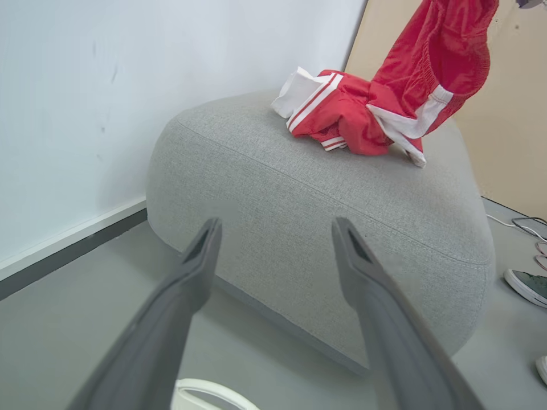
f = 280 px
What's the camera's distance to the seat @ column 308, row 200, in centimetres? About 36.2cm
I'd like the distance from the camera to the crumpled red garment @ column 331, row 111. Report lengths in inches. About 14.7in
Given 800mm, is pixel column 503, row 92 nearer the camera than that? No
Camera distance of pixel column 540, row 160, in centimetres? About 119.3cm
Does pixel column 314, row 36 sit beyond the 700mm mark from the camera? Yes
